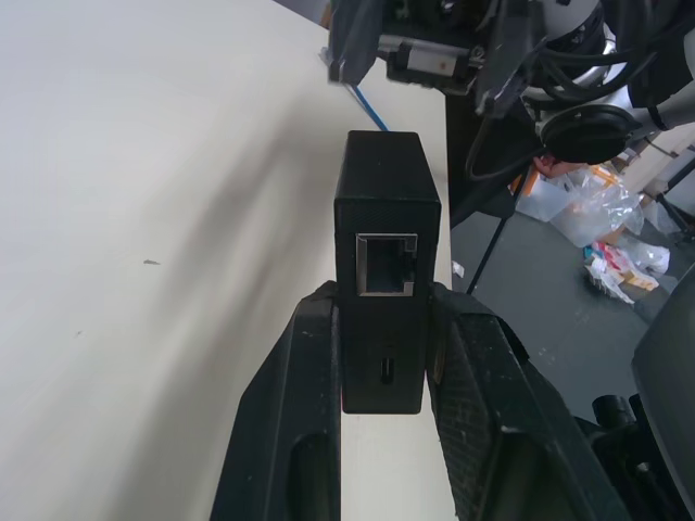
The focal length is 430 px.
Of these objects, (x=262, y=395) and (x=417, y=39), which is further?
(x=417, y=39)

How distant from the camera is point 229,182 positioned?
0.842 feet

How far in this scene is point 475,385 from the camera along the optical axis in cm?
6.4

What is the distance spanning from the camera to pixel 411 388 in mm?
95

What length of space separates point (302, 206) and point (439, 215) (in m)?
0.20

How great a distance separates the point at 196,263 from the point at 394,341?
140 mm

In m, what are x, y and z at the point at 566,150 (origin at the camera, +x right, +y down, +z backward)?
(0.166, -0.085, -0.322)

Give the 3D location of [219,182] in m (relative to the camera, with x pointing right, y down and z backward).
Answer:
(-0.075, -0.047, -0.252)

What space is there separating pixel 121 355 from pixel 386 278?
120 millimetres

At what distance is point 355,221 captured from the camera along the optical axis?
0.08m

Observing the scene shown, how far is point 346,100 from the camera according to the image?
42.8 cm

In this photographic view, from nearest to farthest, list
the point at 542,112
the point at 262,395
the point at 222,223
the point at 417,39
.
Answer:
the point at 262,395 < the point at 417,39 < the point at 222,223 < the point at 542,112

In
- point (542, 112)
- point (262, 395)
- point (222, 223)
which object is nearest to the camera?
point (262, 395)

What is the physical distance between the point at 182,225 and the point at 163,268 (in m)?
0.03

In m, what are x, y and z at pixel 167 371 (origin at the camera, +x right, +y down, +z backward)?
(-0.068, 0.042, -0.162)

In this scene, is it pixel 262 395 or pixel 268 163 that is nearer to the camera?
pixel 262 395

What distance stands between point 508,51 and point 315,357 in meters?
0.11

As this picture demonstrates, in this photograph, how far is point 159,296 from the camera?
182 millimetres

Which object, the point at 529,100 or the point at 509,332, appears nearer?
the point at 509,332

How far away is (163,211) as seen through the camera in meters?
0.22

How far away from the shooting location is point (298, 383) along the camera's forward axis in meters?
0.06

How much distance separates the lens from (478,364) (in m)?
0.07

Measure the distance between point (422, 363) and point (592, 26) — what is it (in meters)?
0.26
